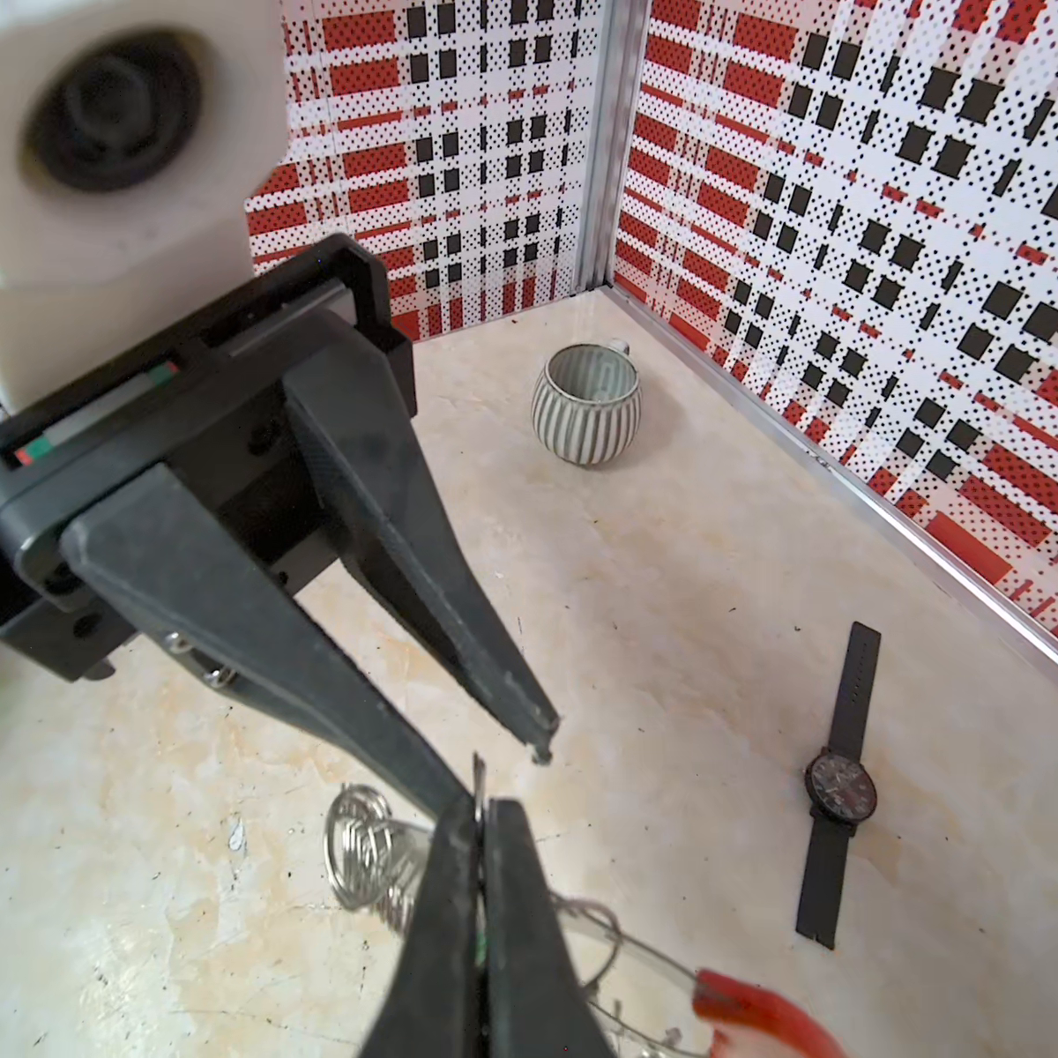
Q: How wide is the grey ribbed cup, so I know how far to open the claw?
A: Measured across, the grey ribbed cup comes to 94 mm.
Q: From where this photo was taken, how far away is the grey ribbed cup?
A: The range from the camera to the grey ribbed cup is 511 mm.
